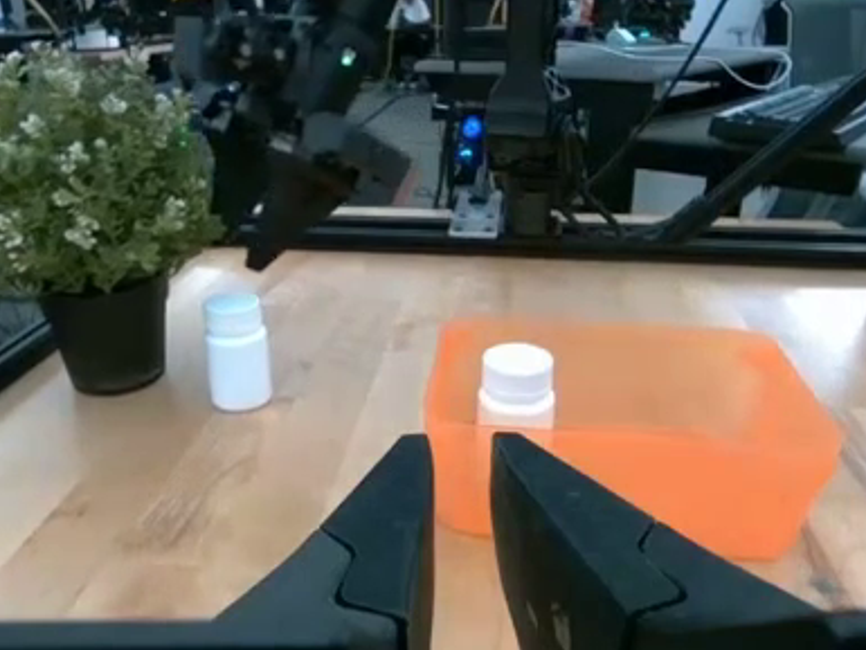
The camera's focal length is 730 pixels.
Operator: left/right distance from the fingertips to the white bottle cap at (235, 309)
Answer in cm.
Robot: 10.5 to the left
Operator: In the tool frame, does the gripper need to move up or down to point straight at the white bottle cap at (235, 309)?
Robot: down
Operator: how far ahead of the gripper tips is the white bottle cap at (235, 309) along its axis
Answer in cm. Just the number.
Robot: 32.4
